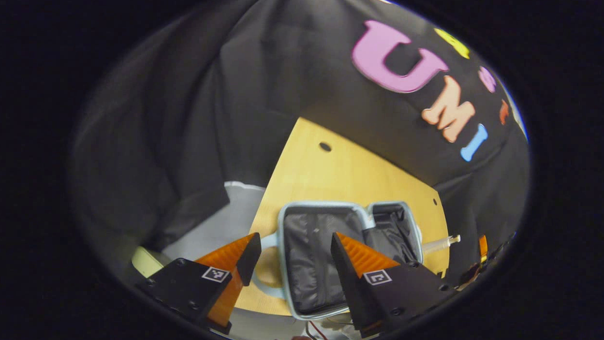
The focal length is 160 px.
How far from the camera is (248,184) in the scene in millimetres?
1101

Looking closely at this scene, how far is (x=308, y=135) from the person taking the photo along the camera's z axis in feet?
1.951

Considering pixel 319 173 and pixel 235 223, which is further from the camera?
pixel 235 223

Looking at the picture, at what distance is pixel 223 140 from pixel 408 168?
3.285ft

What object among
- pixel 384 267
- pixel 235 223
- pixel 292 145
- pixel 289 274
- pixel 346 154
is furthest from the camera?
pixel 235 223

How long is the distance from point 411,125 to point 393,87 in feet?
0.706

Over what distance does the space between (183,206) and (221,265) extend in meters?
0.774

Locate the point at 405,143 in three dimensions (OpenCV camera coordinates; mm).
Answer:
(485, -145, 601)

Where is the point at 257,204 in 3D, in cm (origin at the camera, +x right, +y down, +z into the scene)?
(-31.0, 27.1, 102.3)

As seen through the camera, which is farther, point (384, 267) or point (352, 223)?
point (352, 223)

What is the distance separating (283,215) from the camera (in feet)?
0.926

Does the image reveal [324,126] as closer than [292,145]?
No

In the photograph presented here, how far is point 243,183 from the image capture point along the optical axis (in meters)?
1.089

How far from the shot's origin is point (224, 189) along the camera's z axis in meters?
0.896

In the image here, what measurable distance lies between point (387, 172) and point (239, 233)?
0.914 meters

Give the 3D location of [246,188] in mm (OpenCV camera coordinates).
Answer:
(-405, 155, 1069)

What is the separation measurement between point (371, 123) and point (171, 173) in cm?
85.2

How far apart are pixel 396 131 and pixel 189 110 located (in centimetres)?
81.8

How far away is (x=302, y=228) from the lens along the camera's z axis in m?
0.293

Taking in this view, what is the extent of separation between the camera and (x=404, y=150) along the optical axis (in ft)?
2.084

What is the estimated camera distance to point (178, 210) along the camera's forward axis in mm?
569

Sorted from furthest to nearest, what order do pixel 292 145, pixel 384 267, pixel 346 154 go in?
pixel 346 154 → pixel 292 145 → pixel 384 267

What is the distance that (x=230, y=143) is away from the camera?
28.96 inches
